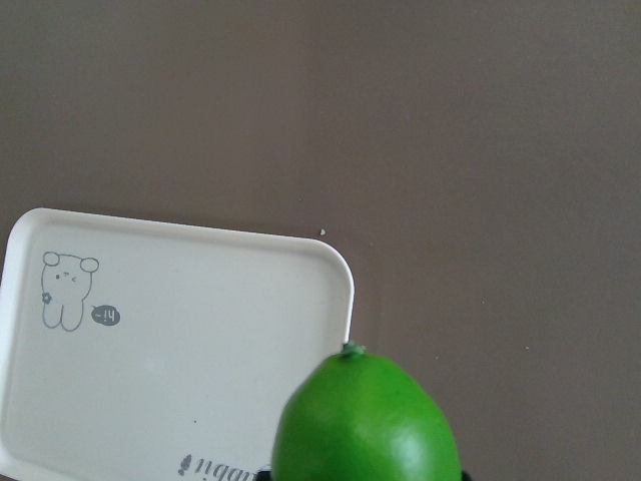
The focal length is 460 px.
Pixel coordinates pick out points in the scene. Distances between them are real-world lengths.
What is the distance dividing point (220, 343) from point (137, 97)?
0.215m

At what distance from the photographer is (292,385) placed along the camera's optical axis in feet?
1.056

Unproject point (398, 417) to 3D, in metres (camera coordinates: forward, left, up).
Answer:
(0.119, -0.020, -0.046)

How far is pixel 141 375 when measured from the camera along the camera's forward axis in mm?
359

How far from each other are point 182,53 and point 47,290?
0.229 meters

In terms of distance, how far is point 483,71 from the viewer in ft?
1.000

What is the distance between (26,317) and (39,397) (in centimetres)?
6.9

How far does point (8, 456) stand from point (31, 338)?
0.329ft

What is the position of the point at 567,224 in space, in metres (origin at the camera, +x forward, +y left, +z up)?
(0.282, -0.150, 0.009)

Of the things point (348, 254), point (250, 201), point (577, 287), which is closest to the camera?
point (577, 287)

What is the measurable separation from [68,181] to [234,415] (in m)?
0.245

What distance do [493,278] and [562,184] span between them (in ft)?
0.232

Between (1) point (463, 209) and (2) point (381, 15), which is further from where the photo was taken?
(2) point (381, 15)

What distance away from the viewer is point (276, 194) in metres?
0.340

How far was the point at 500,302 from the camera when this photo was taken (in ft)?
0.949

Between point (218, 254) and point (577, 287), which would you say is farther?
point (218, 254)

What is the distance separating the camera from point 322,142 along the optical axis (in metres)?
0.334

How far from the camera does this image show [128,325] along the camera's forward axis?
367 millimetres

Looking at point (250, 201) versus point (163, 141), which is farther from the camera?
point (163, 141)

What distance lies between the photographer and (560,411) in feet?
0.900

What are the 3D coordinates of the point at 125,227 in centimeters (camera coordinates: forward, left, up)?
(37.5, 15.9, 0.9)

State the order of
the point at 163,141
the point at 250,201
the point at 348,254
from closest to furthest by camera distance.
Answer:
the point at 348,254, the point at 250,201, the point at 163,141

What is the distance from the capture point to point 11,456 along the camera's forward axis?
388 millimetres
